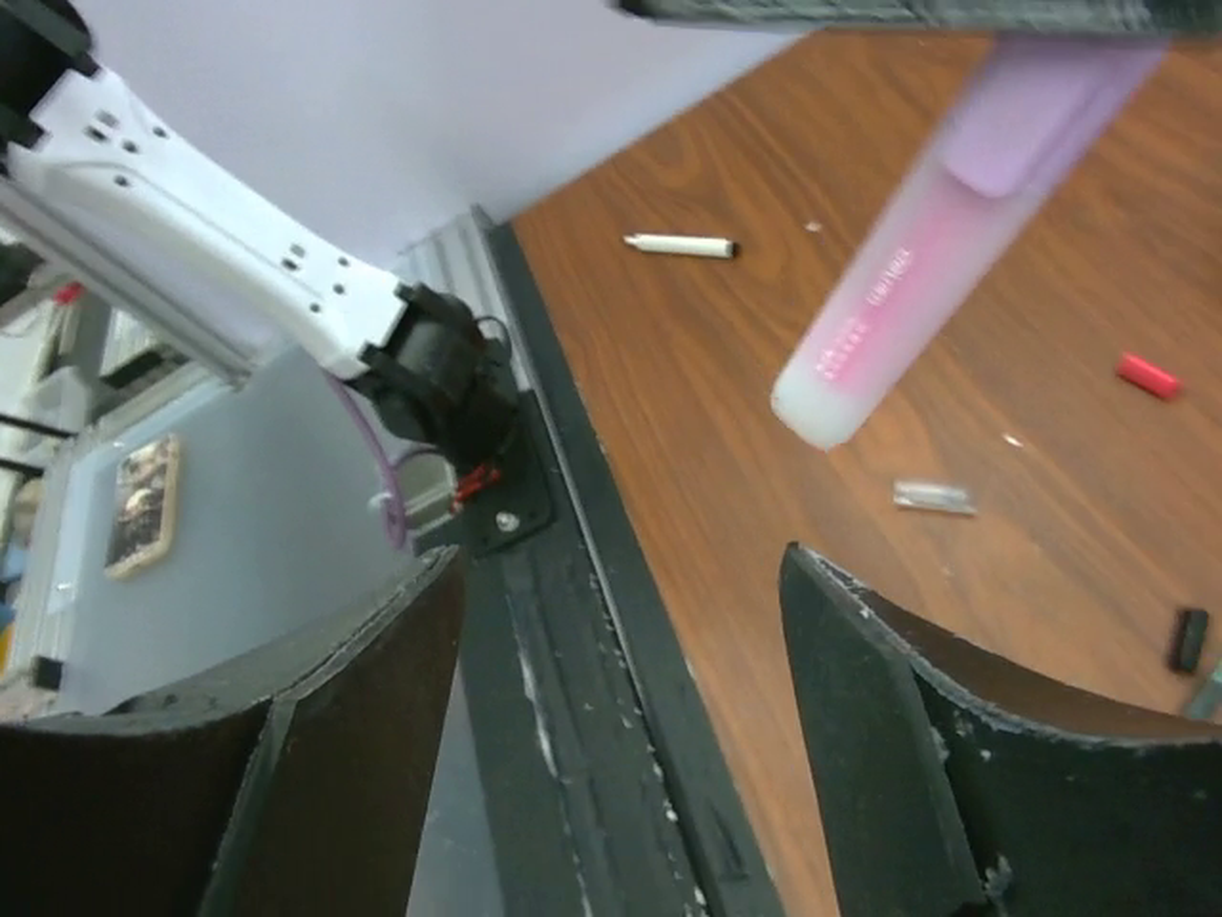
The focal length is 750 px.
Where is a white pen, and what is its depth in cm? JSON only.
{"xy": [697, 247], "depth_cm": 59.9}
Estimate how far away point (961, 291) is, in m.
0.150
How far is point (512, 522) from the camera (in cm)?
54.0
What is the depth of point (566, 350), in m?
0.616
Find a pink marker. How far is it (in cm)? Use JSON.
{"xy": [1041, 96], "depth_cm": 12.2}
